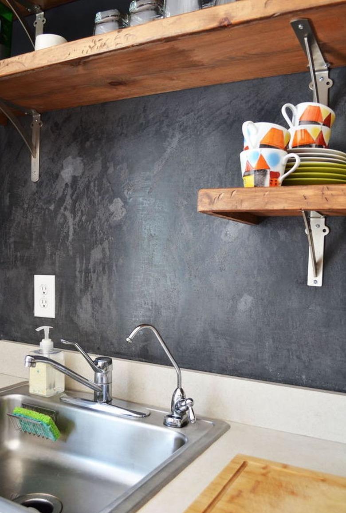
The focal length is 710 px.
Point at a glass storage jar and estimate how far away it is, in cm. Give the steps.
Pixel: (108, 21)
Endpoints: (94, 27), (122, 16)
Apparent span = √((122 − 94)² + (27 − 16)²) = 30 px
True span ≈ 6.9 cm
Depth = focal length × true span ÷ apparent span = 710 × 6.9 ÷ 30 = 163.3 cm
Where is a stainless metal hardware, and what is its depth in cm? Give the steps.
Pixel: (95, 385)
Endpoints: (28, 354), (147, 416)
Apparent span = √((147 − 28)² + (416 − 354)²) = 134 px
True span ≈ 32.1 cm
Depth = focal length × true span ÷ apparent span = 710 × 32.1 ÷ 134 = 170.1 cm
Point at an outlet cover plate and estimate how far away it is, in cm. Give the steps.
Pixel: (45, 296)
Endpoints: (44, 274), (45, 316)
Apparent span = √((45 − 44)² + (316 − 274)²) = 42 px
True span ≈ 11.5 cm
Depth = focal length × true span ÷ apparent span = 710 × 11.5 ÷ 42 = 194.4 cm
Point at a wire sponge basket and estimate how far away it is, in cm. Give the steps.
Pixel: (35, 421)
Endpoints: (7, 413), (58, 430)
Apparent span = √((58 − 7)² + (430 − 413)²) = 54 px
True span ≈ 12.7 cm
Depth = focal length × true span ÷ apparent span = 710 × 12.7 ÷ 54 = 167.0 cm
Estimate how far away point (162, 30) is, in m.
1.44
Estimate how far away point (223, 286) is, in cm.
167.6
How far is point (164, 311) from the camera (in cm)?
175.2
